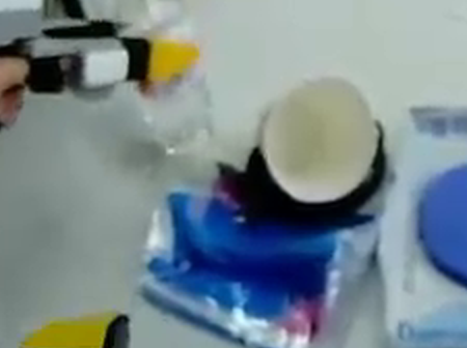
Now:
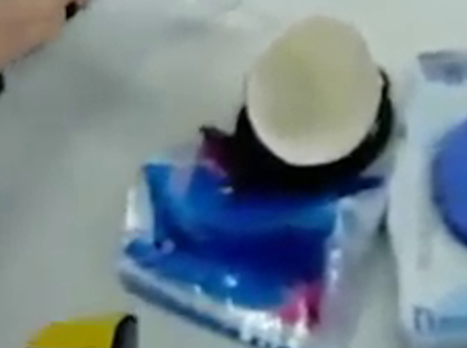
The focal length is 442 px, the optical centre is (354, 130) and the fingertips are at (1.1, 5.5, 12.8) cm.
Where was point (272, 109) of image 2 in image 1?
[284, 153]
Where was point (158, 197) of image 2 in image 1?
[179, 222]
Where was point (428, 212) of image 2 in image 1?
[413, 245]
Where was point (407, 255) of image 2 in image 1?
[394, 280]
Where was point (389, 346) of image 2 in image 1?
out of view
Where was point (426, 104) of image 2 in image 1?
[414, 153]
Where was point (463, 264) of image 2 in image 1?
[441, 289]
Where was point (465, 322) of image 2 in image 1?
[440, 334]
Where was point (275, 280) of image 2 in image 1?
[280, 297]
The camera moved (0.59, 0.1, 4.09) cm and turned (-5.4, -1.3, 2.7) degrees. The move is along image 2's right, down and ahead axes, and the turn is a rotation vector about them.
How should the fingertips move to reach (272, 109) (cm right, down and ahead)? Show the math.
In image 1: (284, 153)
Lens distortion: small
Without the rotation = (284, 153) rotated by (5.4, 1.3, -2.7) degrees = (294, 114)
Parallax in x = 294 - 272 = 22 px
Pixels from centre = 294 - 354 = -60 px
Depth = (focal length * move right - pixels from centre * move ahead) / parallax = (442 * 0.59 - (-60) * 4.09) / 22 = (260.78 - (-245.4)) / 22 = 506.18 / 22 = 23.0 cm
Right of the camera = (x - centre x) * depth / focal length = (272 - 354) * 23.0 / 442 = -4.3 cm
Down from the camera = (y - centre y) * depth / focal length = (109 - 130) * 23.0 / 442 = -1.1 cm
Offset = (right, down, depth) - fingertips = (-4.3, -1.1, 23.0) - (1.1, 5.5, 12.8) = (-5.4, -6.6, 10.2) cm
Between the fingers? no
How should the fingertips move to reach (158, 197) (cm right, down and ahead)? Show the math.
In image 1: (179, 222)
Lens distortion: large, but it mostly cancels out here
Without the rotation = (179, 222) rotated by (5.4, 1.3, -2.7) degrees = (197, 186)
Parallax in x = 197 - 158 = 39 px
Pixels from centre = 197 - 354 = -157 px
Depth = (focal length * move right - pixels from centre * move ahead) / parallax = (442 * 0.59 - (-157) * 4.09) / 39 = (260.78 - (-642.13)) / 39 = 902.91 / 39 = 23.2 cm
Right of the camera ~ -11.1 cm
Down from the camera ~ 3.8 cm
Offset = (right, down, depth) - fingertips = (-11.1, 3.8, 23.2) - (1.1, 5.5, 12.8) = (-12.2, -1.7, 10.4) cm
Between the fingers? no
